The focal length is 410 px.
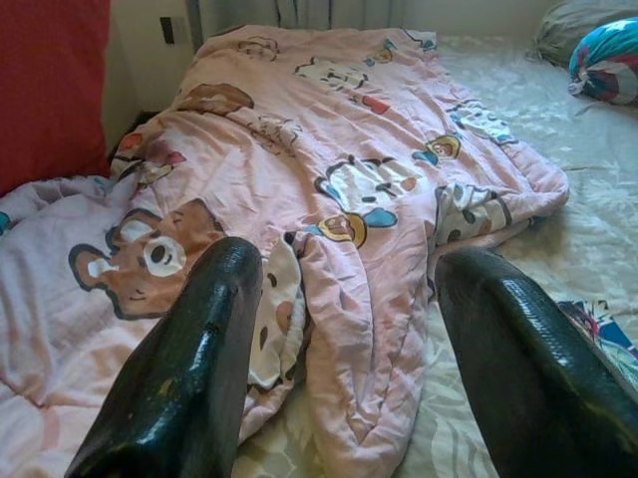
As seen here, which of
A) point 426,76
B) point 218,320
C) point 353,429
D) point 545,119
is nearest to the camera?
point 218,320

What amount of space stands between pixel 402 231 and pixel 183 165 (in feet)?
1.227

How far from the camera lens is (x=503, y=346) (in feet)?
0.225

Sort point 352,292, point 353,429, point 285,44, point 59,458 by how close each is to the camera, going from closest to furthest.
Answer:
point 59,458 → point 353,429 → point 352,292 → point 285,44

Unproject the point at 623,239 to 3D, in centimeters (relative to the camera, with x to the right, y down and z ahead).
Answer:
(46.4, 0.0, 59.0)

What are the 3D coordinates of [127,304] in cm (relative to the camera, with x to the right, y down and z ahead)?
(-20.4, 7.0, 43.0)

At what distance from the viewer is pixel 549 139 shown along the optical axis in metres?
0.823

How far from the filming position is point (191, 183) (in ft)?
1.971

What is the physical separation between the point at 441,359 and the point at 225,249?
0.382 m

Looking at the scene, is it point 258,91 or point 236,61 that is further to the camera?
point 236,61

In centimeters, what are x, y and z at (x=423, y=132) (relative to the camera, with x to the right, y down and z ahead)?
(20.9, -21.0, 77.9)

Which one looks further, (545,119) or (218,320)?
(545,119)

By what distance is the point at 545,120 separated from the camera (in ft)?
2.899

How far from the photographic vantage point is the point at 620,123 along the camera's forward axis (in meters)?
0.882

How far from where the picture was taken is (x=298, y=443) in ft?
1.140

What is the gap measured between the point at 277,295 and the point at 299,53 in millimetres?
904

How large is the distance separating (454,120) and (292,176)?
41.8 cm

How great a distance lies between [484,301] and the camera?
7.6cm

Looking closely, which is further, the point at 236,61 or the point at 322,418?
the point at 236,61

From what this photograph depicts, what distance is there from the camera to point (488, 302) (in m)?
0.074

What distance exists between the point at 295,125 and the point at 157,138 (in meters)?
0.252

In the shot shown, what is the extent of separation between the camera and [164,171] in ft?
2.062

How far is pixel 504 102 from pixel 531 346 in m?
1.046
